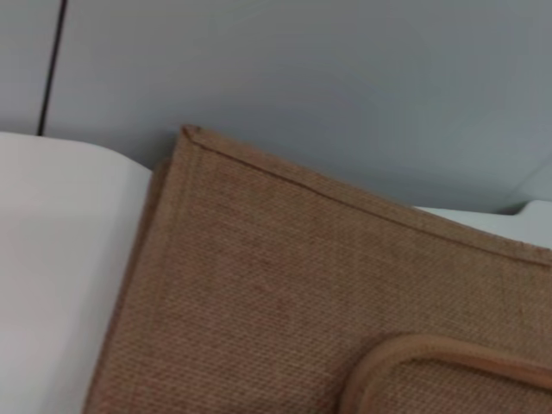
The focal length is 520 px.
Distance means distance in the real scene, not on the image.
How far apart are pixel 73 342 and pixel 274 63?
18.2 centimetres

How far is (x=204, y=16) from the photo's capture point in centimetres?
27.3

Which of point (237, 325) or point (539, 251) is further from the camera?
point (539, 251)

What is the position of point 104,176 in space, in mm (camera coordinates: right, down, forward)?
(-93, -18, 297)

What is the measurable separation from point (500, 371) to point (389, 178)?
163 millimetres

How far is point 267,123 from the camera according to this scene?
33.7cm

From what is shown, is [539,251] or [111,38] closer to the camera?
[111,38]

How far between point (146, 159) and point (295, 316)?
0.147 meters

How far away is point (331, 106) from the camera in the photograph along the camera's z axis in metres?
0.336

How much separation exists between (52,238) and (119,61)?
10.0cm

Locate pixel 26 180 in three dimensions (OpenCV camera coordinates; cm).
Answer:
(-12.7, -1.5, 27.6)

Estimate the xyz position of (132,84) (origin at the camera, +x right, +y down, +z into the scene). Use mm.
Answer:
(-77, -70, 295)

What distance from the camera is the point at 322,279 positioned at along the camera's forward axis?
0.286 m

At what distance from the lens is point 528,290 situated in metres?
0.354

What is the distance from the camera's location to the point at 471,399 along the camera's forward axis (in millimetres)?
278

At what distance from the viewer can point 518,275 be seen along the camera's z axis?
358 millimetres

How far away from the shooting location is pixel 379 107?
345 mm

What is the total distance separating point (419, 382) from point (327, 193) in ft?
0.390

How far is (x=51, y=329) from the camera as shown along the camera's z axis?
23.7 centimetres

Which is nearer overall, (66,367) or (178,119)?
(66,367)

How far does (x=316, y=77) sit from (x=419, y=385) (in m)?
0.182
